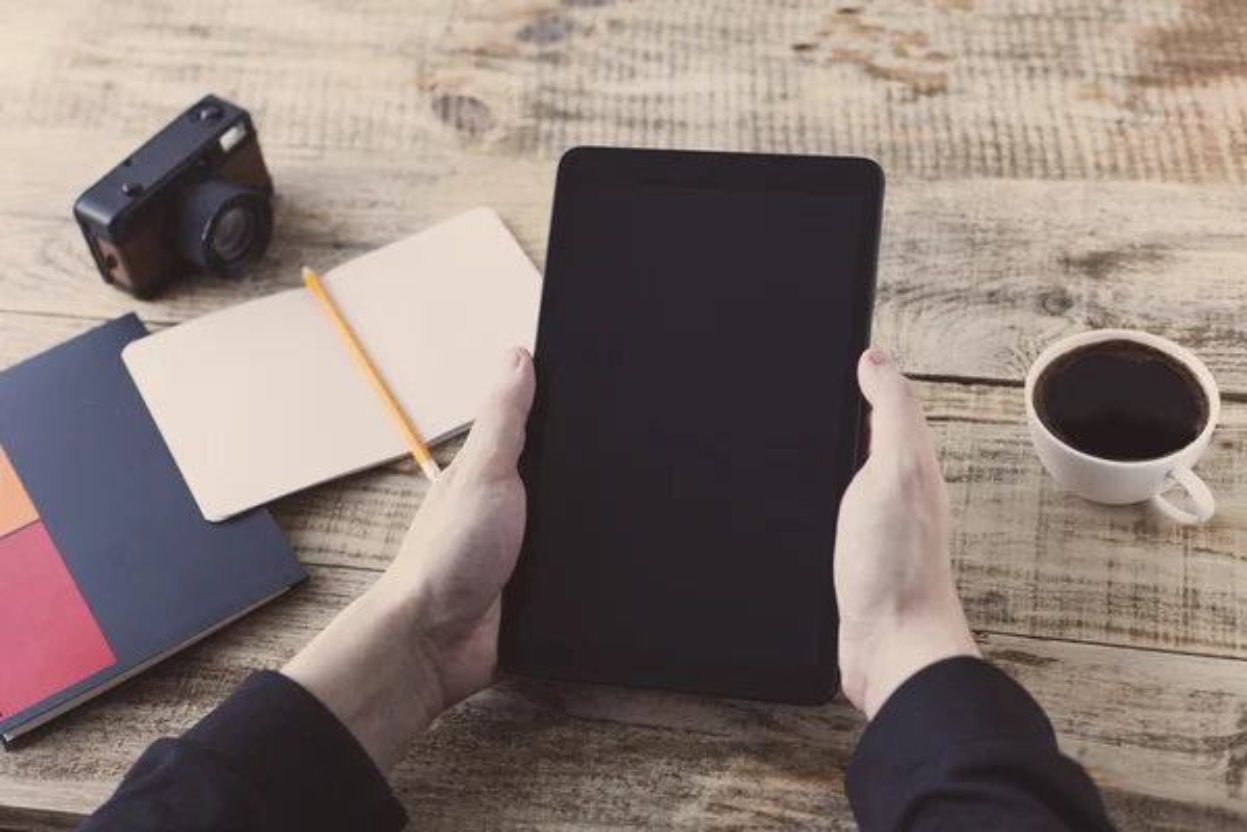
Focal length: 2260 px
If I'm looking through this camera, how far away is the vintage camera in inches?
approx. 40.5 in
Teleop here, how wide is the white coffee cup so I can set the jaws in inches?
approx. 3.7 in
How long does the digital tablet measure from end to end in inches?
approx. 8.5 in
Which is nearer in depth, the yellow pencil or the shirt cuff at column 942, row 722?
the shirt cuff
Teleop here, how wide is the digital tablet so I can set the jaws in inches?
approx. 5.2 in
